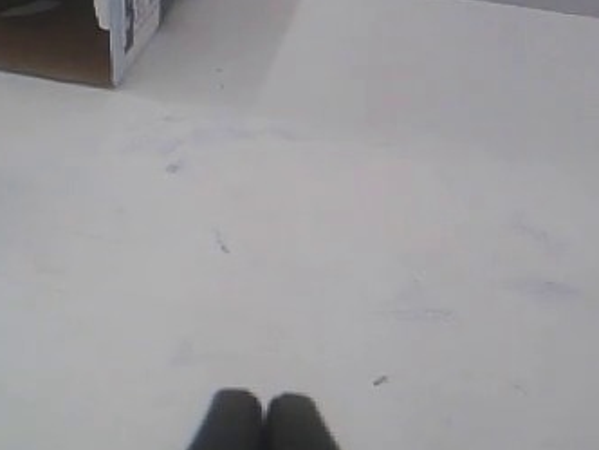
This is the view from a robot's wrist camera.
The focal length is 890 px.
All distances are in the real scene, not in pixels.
Between pixel (516, 349) and pixel (341, 320), the distance is 3.0 in.
Measured in 3D, the distance from pixel (571, 257) to pixel (331, 396) is 6.2 in.
In this image, the depth of pixel (516, 349) is roughly 15.1 in.
Between pixel (457, 208) and pixel (331, 396), the one closer to the camera is pixel (331, 396).
Given pixel (0, 344) and pixel (571, 257), the farther one from the lens is pixel (571, 257).
